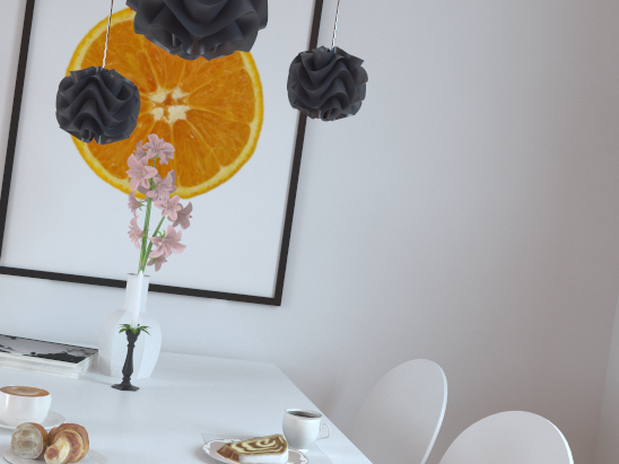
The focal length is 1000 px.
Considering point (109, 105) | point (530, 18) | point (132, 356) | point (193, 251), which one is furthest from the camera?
point (530, 18)

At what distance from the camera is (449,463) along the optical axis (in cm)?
223

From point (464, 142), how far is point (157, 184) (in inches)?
40.0

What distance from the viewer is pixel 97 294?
2741 millimetres

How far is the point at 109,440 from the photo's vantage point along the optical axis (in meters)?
1.78

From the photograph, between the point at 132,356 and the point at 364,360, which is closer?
the point at 132,356

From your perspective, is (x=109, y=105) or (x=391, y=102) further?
(x=391, y=102)

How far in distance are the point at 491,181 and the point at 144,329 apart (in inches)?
48.3

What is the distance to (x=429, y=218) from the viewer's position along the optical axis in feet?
9.66

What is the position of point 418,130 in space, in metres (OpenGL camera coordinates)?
(0.32, 0.30, -2.92)

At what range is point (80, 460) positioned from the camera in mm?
1633

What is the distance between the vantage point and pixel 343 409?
2.92m

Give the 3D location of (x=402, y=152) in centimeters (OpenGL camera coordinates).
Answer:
(27, 23, -291)

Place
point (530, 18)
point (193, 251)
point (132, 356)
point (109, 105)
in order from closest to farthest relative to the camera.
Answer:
point (109, 105)
point (132, 356)
point (193, 251)
point (530, 18)

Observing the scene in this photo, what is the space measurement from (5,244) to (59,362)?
56 centimetres

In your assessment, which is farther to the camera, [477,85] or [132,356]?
[477,85]

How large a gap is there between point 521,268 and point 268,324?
79 cm

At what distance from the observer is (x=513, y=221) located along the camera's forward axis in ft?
9.86

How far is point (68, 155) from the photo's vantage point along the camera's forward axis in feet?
8.82

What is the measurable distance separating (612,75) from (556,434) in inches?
56.0

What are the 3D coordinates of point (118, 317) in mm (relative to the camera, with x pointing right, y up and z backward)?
(-450, -201, -2342)

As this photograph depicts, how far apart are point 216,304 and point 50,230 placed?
1.64 ft

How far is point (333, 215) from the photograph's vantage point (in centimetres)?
288
